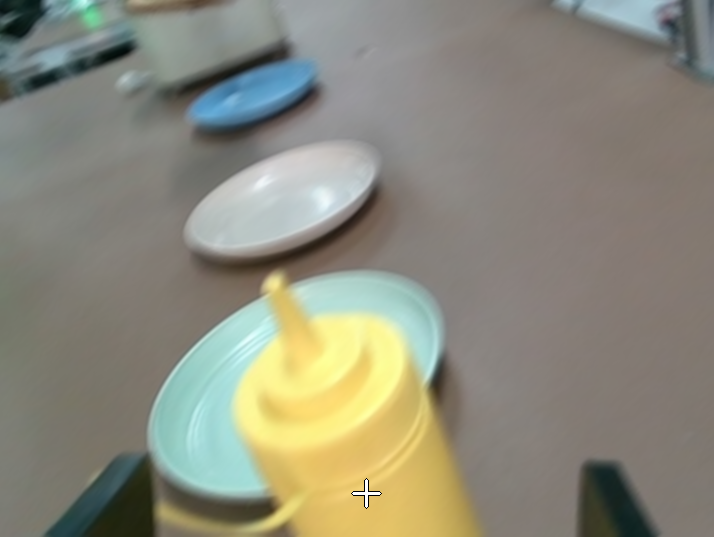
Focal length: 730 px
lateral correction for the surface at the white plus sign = 0.006 m left
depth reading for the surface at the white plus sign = 0.225 m
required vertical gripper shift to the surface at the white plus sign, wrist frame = 0.034 m down
